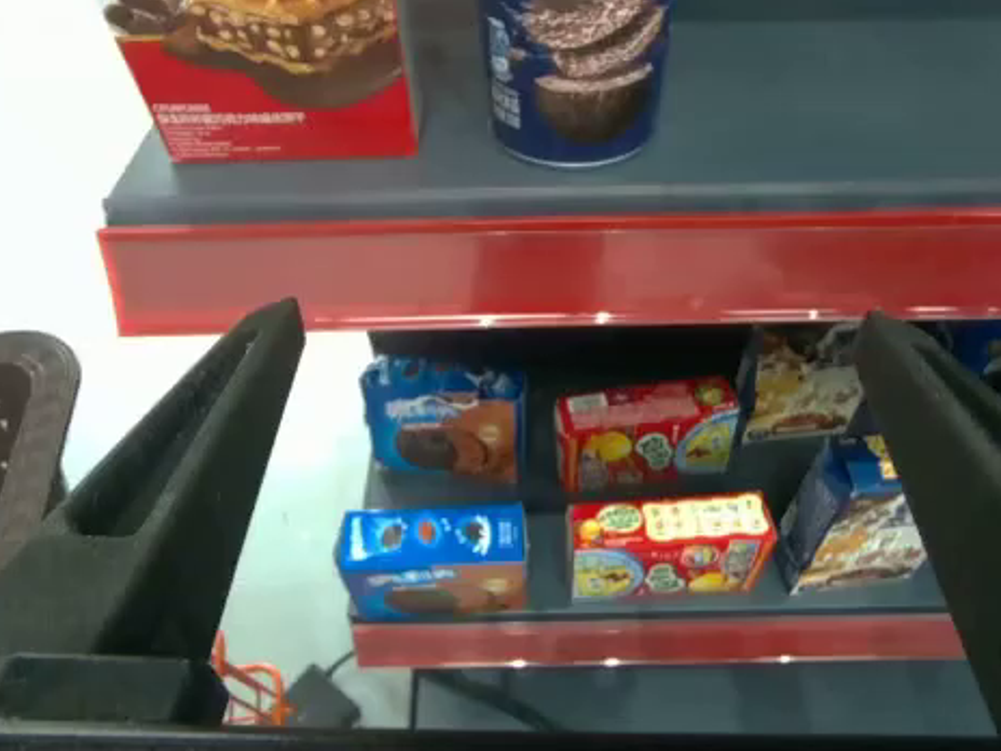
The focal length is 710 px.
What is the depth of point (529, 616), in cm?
57.1
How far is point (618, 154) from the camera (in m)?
0.263
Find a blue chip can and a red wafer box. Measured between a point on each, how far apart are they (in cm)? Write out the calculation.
Blue chip can: pixel (574, 61), depth ≈ 23.5 cm
Red wafer box: pixel (275, 61), depth ≈ 23.8 cm
Gap across the image ≈ 10.2 cm
Depth gap = 23.8 − 23.5 = 0.3 cm
Total distance = √(gap across the image² + depth gap²) = √(10.2² + 0.3²) = 10.2 cm
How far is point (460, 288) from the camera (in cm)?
25.9
